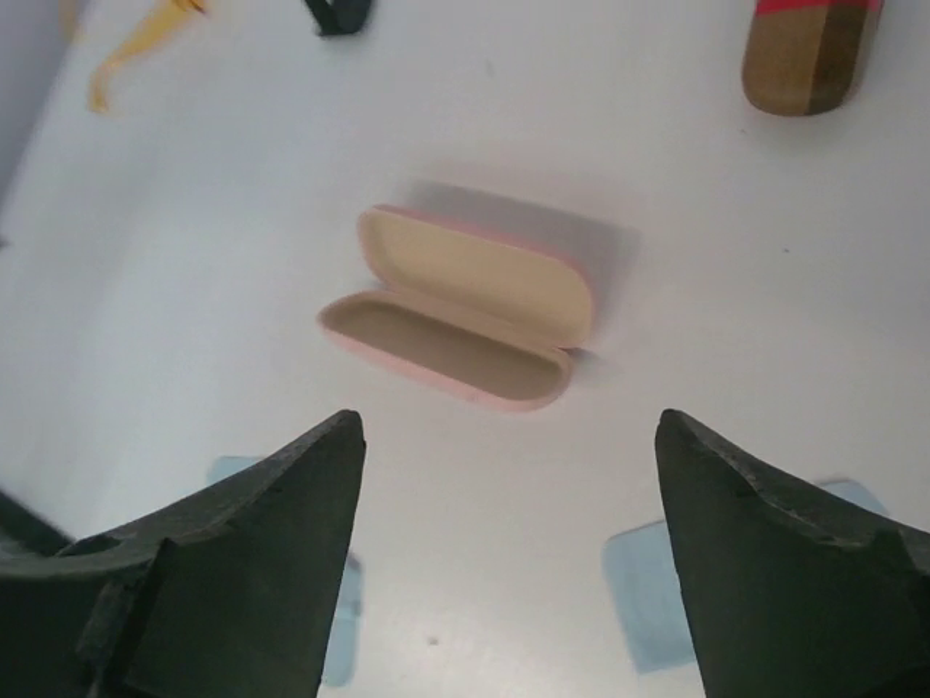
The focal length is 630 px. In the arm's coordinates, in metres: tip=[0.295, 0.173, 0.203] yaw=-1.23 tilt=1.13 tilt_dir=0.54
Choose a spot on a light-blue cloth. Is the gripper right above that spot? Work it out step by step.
Light-blue cloth: at (637, 556)
Spot straight below the gripper: (656, 452)
Error right in the image: about -0.012 m
Error up in the image: about -0.053 m
Image right, in the arm's axes = (cos(yaw), sin(yaw)) = (cos(-1.23), sin(-1.23)) = (0.334, -0.942)
Image up, in the arm's axes = (-sin(yaw), cos(yaw)) = (0.942, 0.334)
Move = error right * image right + error up * image up = -0.012 * (0.334, -0.942) + (-0.053) * (0.942, 0.334) = (-0.054, -0.006) m
Goal = tip + move = (0.295, 0.173) + (-0.054, -0.006) = (0.241, 0.167) m
Distance to move = sqrt((-0.054)^2 + (-0.006)^2) = 0.054 m
Lined up (within 0.02 m)? 0.054 >= 0.02, so no
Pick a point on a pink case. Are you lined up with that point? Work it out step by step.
Pink case: at (474, 319)
Spot straight below the gripper: (656, 452)
Error right in the image: about -0.108 m
Error up in the image: about 0.083 m
Image right, in the arm's axes = (cos(yaw), sin(yaw)) = (cos(-1.23), sin(-1.23)) = (0.334, -0.942)
Image up, in the arm's axes = (-sin(yaw), cos(yaw)) = (0.942, 0.334)
Move = error right * image right + error up * image up = -0.108 * (0.334, -0.942) + 0.083 * (0.942, 0.334) = (0.042, 0.129) m
Goal = tip + move = (0.295, 0.173) + (0.042, 0.129) = (0.337, 0.302) m
Distance to move = sqrt(0.042^2 + 0.129^2) = 0.136 m
Lined up (within 0.02 m)? 0.136 >= 0.02, so no
